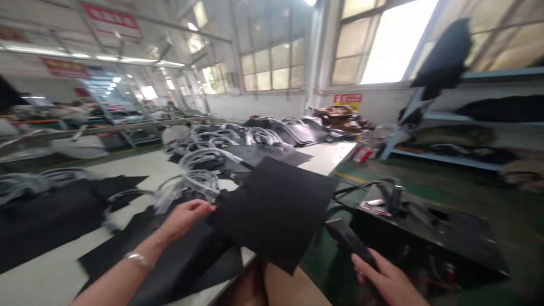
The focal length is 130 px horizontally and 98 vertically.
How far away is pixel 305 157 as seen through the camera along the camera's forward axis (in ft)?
2.929

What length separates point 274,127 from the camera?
49.86 inches

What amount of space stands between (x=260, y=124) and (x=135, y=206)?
1124 millimetres

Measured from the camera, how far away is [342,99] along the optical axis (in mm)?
2694

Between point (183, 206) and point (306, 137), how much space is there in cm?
103.3

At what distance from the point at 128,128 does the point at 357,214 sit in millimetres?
2054

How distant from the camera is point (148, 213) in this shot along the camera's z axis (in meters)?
0.469

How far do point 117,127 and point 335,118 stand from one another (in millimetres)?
2620

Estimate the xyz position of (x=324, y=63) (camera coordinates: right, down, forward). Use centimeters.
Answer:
(90.9, -205.8, 236.2)

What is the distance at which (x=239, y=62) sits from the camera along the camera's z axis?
3.882m

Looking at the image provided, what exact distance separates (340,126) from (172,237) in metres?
2.140

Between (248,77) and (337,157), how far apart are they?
444.4cm

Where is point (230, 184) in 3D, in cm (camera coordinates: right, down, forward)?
(-19.9, 20.1, 64.3)

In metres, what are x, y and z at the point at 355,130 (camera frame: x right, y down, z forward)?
(1.129, -0.395, 1.812)

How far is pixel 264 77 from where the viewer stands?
12.036ft

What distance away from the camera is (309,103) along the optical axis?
1417mm

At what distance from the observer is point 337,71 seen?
2300mm

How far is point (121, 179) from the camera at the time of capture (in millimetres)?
771
